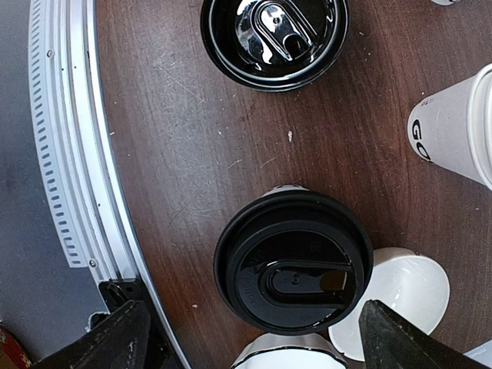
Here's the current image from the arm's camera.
How does the arm need to move the fingertips, in the gripper frame, to reach the white cup @ column 450, row 124?
(A) left by 131 mm, up by 68 mm, forward by 77 mm
(B) left by 131 mm, down by 68 mm, forward by 77 mm
(C) right by 131 mm, up by 68 mm, forward by 77 mm
(D) right by 131 mm, down by 68 mm, forward by 77 mm
C
